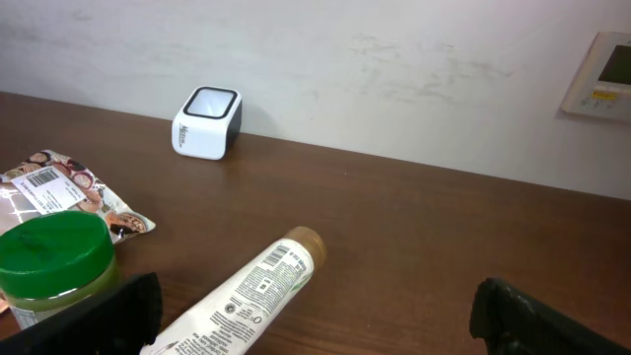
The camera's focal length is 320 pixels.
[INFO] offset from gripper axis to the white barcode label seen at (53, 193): 0.28 meters to the left / 0.09 meters down
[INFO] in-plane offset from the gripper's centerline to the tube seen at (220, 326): 0.07 meters to the left / 0.12 meters down
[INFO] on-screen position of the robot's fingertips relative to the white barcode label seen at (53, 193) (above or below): Below
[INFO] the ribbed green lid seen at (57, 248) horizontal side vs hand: Left
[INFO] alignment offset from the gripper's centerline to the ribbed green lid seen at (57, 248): 0.18 meters to the left / 0.06 meters down
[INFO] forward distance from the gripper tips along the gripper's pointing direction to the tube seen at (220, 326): 0.09 meters
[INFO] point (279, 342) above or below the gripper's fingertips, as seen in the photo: Below
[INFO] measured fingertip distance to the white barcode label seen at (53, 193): 0.37 meters
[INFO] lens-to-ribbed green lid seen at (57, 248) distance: 0.22 meters
